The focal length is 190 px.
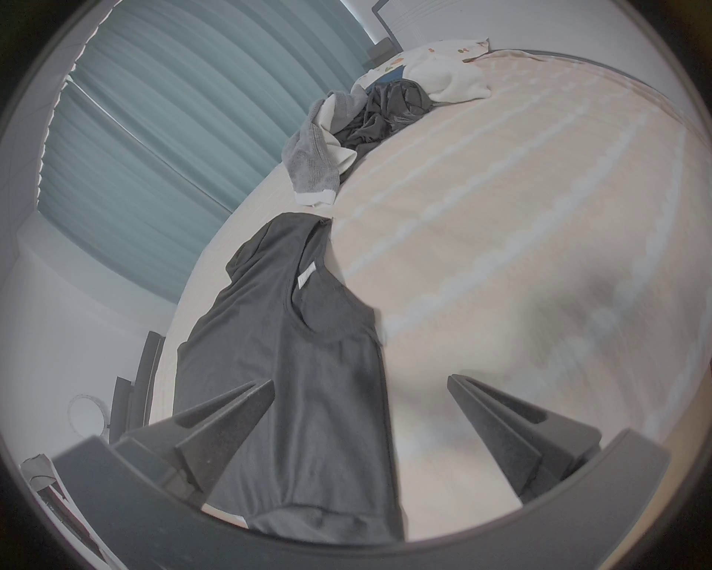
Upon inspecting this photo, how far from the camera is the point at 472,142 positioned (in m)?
0.179

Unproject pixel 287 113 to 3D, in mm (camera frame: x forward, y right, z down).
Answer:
(1030, -482, -1208)

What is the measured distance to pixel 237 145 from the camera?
108.0 centimetres

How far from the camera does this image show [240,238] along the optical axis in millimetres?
544

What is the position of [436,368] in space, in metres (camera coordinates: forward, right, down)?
(0.107, 0.050, 0.051)

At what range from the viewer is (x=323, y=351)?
0.523 feet

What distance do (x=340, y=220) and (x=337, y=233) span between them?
2.4cm

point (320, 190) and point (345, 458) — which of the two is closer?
point (345, 458)

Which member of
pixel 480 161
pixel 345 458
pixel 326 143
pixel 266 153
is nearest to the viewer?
pixel 345 458

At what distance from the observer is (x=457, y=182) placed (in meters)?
0.165

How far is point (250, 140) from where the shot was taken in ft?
3.564

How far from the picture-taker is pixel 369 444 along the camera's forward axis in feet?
0.321

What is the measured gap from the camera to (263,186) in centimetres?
84.6

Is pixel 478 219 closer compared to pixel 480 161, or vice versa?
pixel 478 219

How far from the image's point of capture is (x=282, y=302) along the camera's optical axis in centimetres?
22.8

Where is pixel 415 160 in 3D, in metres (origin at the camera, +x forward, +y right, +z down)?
(0.224, 0.080, -0.166)

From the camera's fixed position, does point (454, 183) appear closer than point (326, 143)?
Yes

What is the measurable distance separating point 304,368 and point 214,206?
71.52 inches

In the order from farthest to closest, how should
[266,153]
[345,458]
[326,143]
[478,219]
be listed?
[266,153] → [326,143] → [478,219] → [345,458]

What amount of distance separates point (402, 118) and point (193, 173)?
5.527 ft

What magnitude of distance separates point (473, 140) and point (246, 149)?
157.5 centimetres

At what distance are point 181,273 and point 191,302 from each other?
1683 millimetres

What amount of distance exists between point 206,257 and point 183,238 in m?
1.015
